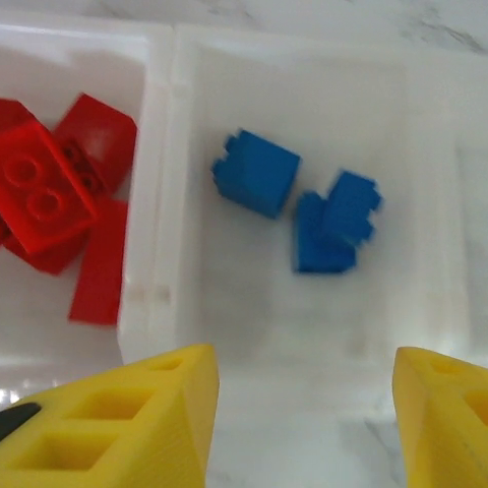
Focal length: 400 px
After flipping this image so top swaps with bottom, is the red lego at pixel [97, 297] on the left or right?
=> Left
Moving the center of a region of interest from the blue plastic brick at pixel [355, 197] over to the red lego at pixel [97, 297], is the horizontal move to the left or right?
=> Left
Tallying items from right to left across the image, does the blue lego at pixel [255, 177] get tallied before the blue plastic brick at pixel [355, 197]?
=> No
